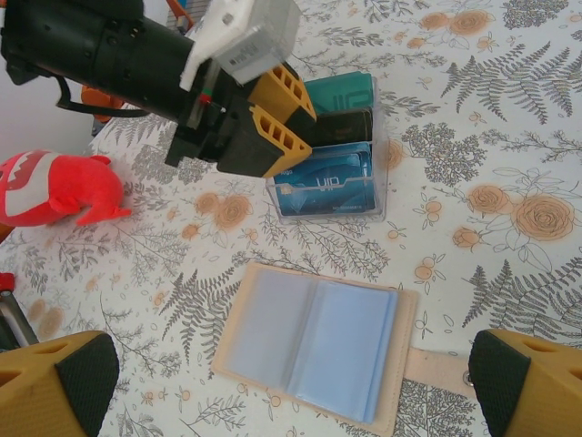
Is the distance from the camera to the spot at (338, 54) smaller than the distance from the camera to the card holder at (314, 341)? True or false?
false
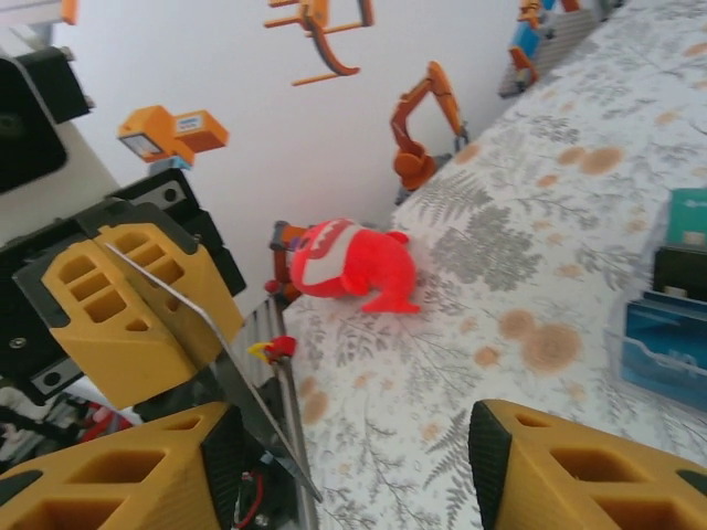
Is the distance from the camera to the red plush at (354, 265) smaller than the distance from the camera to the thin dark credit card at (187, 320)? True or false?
false
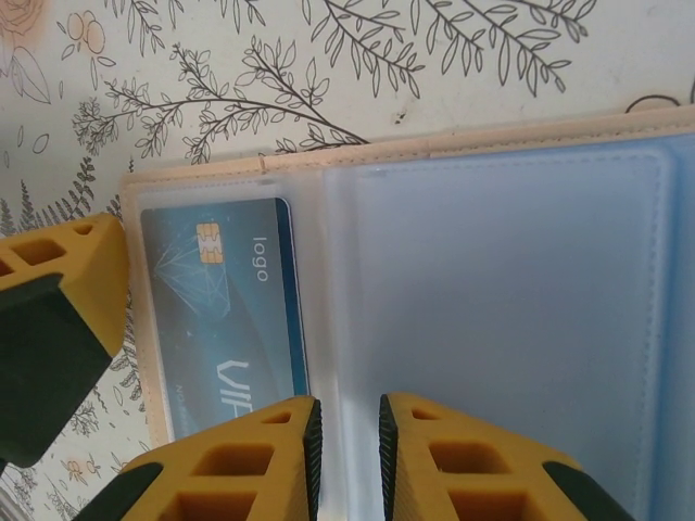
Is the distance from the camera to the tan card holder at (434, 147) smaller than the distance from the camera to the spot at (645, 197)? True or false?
false
